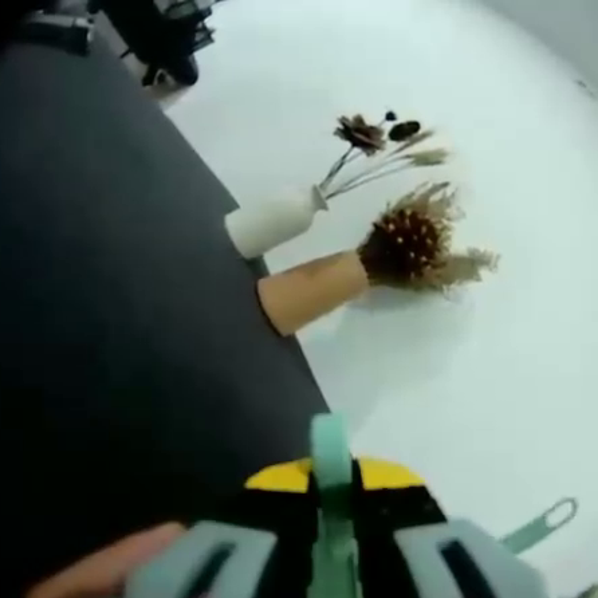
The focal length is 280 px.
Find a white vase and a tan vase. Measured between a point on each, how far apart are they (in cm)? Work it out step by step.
White vase: at (259, 227), depth ≈ 34.8 cm
Tan vase: at (294, 295), depth ≈ 35.6 cm
Difference across the image ≈ 10.3 cm
Depth difference = 35.6 - 34.8 = 0.8 cm
Straight-line distance = √(difference across the image² + depth difference²) = √(10.3² + 0.8²) = 10.3 cm
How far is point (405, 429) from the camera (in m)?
0.478
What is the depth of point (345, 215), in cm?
51.6
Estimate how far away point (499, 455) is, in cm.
45.9
